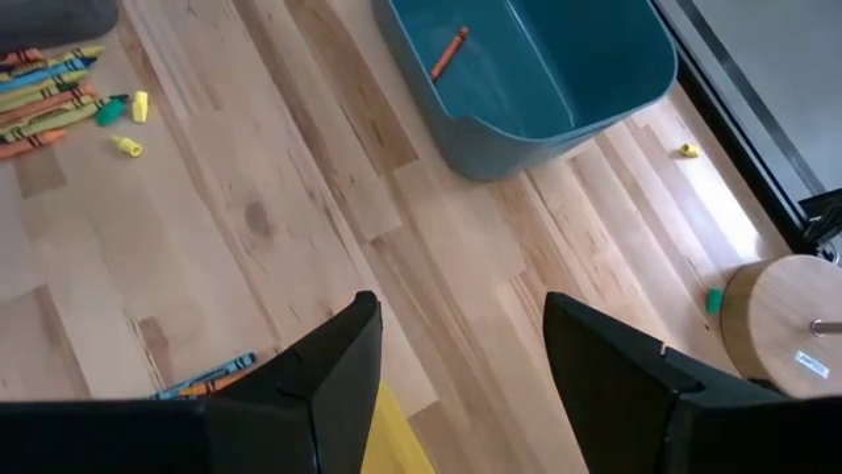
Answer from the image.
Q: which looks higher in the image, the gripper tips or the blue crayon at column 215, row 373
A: The gripper tips.
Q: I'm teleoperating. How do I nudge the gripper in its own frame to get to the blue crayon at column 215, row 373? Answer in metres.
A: 0.173 metres to the left, 0.154 metres down, 0.170 metres forward.
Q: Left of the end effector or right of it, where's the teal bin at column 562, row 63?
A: Right.
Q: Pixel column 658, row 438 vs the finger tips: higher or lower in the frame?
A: Lower.
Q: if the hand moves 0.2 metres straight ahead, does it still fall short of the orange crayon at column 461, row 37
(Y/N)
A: Y.
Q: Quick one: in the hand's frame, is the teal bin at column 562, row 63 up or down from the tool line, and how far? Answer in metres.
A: 0.070 metres up.
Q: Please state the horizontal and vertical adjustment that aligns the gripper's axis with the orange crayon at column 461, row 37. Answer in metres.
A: 0.022 metres to the right, 0.095 metres up.
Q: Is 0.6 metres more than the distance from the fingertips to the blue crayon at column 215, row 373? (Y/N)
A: Y.
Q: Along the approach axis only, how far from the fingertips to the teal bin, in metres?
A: 0.375 metres.
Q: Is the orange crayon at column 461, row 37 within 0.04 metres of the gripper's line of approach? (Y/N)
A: N.
